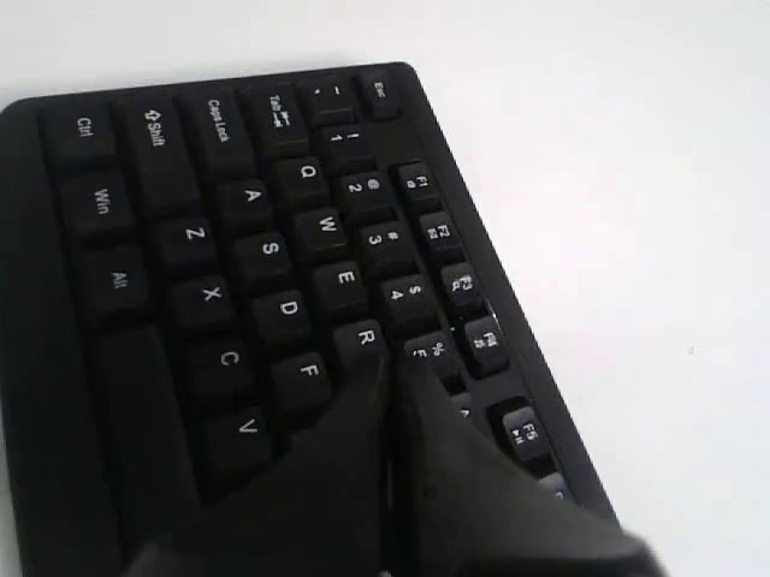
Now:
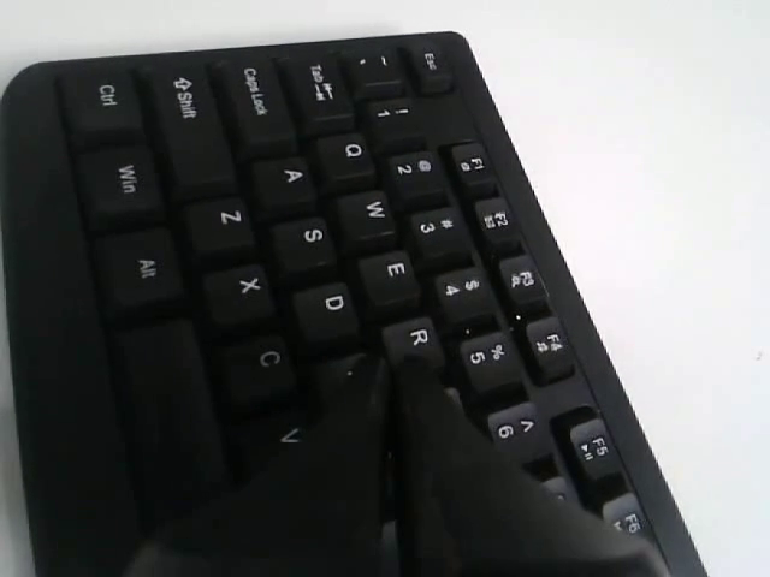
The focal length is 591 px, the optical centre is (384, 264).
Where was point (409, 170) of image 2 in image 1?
[359, 188]
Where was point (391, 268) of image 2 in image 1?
[342, 276]
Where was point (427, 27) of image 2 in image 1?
[382, 57]
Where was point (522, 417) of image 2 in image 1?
[461, 406]
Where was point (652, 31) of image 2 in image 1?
[594, 56]
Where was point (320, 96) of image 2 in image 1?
[278, 123]
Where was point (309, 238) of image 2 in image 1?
[267, 251]
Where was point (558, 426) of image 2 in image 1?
[493, 413]
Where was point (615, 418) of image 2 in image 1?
[545, 407]
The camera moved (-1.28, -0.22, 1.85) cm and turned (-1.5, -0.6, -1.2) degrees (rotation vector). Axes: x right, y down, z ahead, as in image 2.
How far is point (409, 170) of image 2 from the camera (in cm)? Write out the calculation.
Match in image 1: (359, 188)
Lens distortion: small
With the camera's turn undone = (359, 188) rotated by (1.5, 0.6, 1.2) degrees = (367, 172)
Disparity in x = 367 − 409 = -42 px
Pixels from centre = 367 − 384 = -17 px
Depth = (focal length × move right − pixels from centre × move ahead) / disparity = (591 × (-1.28) − (-17) × 1.85) / (-42) = (-756.48 − (-31.45)) / (-42) = -725.03 / (-42) = 17.3 cm
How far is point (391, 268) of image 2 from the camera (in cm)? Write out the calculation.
Match in image 1: (342, 276)
Lens distortion: small
With the camera's turn undone = (342, 276) rotated by (1.5, 0.6, 1.2) degrees = (348, 260)
Disparity in x = 348 − 391 = -43 px
Pixels from centre = 348 − 384 = -36 px
Depth = (focal length × move right − pixels from centre × move ahead) / disparity = (591 × (-1.28) − (-36) × 1.85) / (-43) = (-756.48 − (-66.6)) / (-43) = -689.88 / (-43) = 16.0 cm
